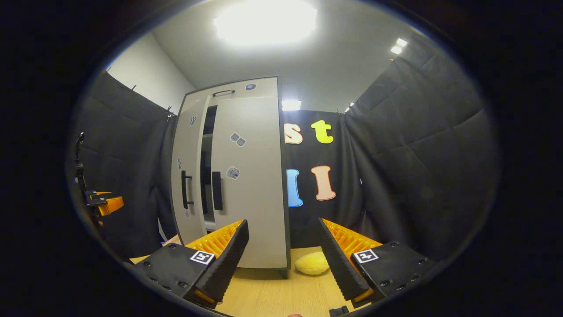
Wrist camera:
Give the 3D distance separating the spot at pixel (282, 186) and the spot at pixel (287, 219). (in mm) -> approximately 134mm
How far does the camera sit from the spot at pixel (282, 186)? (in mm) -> approximately 474mm
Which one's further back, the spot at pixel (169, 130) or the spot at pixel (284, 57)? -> the spot at pixel (284, 57)
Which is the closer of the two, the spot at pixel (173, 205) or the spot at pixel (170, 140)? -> the spot at pixel (173, 205)
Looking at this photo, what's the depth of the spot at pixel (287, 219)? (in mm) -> approximately 456mm
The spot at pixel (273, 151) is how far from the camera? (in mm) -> approximately 491mm
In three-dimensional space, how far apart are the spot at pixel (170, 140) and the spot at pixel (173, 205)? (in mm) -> approximately 1001mm
